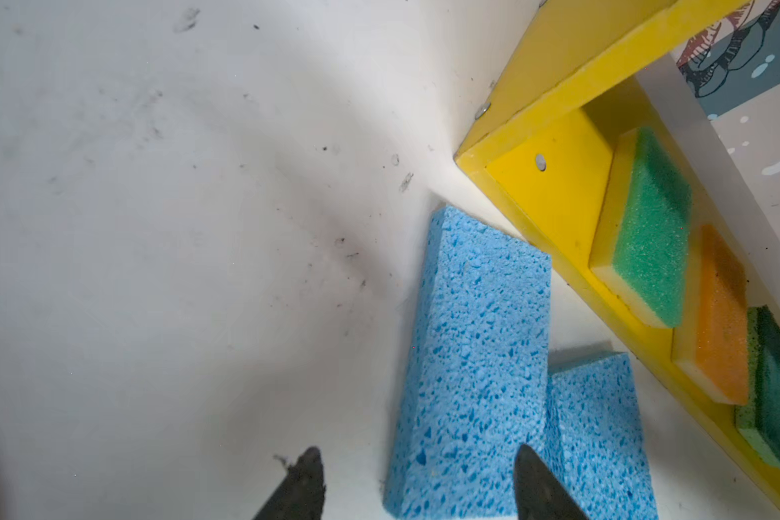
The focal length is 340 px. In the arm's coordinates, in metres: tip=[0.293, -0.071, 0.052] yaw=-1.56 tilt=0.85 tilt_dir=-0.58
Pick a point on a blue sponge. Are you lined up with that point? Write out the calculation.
Blue sponge: at (477, 373)
Where the gripper would land, going straight down: (352, 430)
Offset right in the image ≈ 0.050 m
Offset up in the image ≈ 0.017 m
Image right, in the arm's axes = (cos(yaw), sin(yaw)) = (cos(-1.56), sin(-1.56)) = (0.011, -1.000)
Image up, in the arm's axes = (-sin(yaw), cos(yaw)) = (1.000, 0.011)
Move = offset right × image right + offset up × image up = 0.050 × (0.011, -1.000) + 0.017 × (1.000, 0.011) = (0.018, -0.050) m
Goal = tip + move = (0.293, -0.071) + (0.018, -0.050) = (0.311, -0.121) m
Distance to move = √(0.018² + (-0.050)²) = 0.053 m
Lined up (within 0.02 m)? 0.053 ≥ 0.02, so no
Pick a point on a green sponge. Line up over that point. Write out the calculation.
Green sponge: at (766, 417)
Where the gripper would land, going straight down: (352, 430)
Offset right in the image ≈ 0.344 m
Offset up in the image ≈ -0.028 m, ignoring height (the point only appears above the landing spot because of the viewpoint)
Image right, in the arm's axes = (cos(yaw), sin(yaw)) = (cos(-1.56), sin(-1.56)) = (0.011, -1.000)
Image up, in the arm's axes = (-sin(yaw), cos(yaw)) = (1.000, 0.011)
Move = offset right × image right + offset up × image up = 0.344 × (0.011, -1.000) + (-0.028) × (1.000, 0.011) = (-0.024, -0.344) m
Goal = tip + move = (0.293, -0.071) + (-0.024, -0.344) = (0.269, -0.415) m
Distance to move = √((-0.024)² + (-0.344)²) = 0.345 m
Lined up before the move (within 0.02 m)? 0.345 ≥ 0.02, so no
